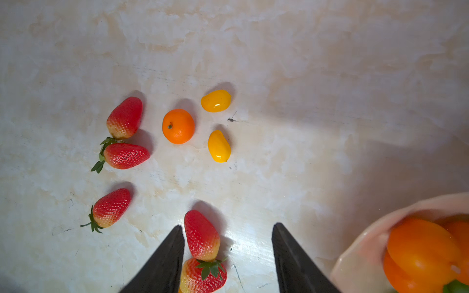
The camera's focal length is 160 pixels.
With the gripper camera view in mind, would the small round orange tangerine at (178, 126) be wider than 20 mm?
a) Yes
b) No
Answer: a
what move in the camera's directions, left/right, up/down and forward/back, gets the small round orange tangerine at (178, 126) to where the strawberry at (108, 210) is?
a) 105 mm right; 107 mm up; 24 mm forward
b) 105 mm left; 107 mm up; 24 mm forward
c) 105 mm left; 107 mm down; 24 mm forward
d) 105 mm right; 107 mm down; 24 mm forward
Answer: c
